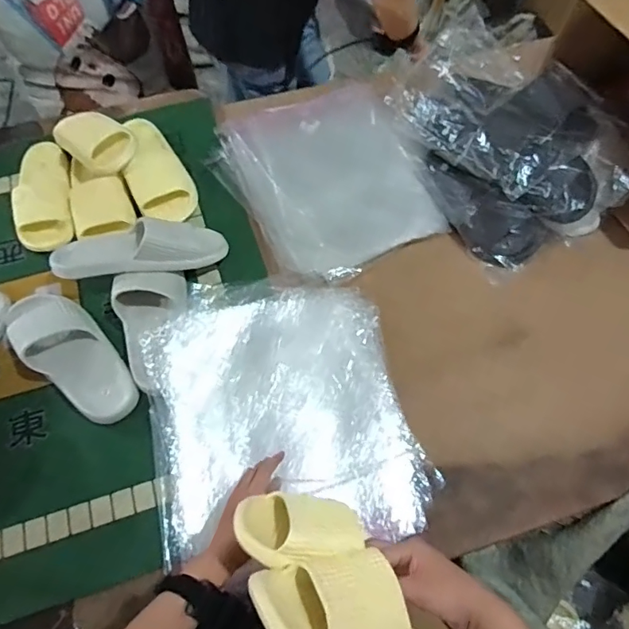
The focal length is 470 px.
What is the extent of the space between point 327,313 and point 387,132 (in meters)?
0.400

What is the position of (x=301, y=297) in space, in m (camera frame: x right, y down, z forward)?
(-0.019, -0.026, 0.785)

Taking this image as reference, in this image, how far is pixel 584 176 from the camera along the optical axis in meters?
0.781

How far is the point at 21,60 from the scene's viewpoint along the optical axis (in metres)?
1.198

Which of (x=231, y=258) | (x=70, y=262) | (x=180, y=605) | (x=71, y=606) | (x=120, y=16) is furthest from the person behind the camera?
(x=120, y=16)

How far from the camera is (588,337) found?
2.925 ft

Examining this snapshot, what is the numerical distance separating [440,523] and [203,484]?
35.4 centimetres

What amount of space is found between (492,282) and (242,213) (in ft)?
1.509

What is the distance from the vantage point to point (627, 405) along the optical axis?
82.1cm

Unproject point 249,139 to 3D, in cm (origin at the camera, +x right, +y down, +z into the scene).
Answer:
(-12.1, -32.9, 93.2)

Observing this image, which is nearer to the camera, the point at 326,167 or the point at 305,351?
the point at 305,351

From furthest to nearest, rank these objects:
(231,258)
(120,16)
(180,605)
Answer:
(120,16) > (231,258) > (180,605)

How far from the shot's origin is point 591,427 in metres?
0.857

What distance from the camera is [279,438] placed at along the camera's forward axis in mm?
679

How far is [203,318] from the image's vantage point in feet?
2.499

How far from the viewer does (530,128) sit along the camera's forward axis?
760mm

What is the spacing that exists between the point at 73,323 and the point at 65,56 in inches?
30.60

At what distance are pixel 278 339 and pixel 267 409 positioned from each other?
0.374 feet

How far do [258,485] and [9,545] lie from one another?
369 mm

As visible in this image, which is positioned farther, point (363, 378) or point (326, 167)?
point (326, 167)

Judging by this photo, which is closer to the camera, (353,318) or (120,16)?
(353,318)

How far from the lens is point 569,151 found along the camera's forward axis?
2.434 feet

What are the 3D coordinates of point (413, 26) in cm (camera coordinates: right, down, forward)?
(20.5, -57.8, 99.0)
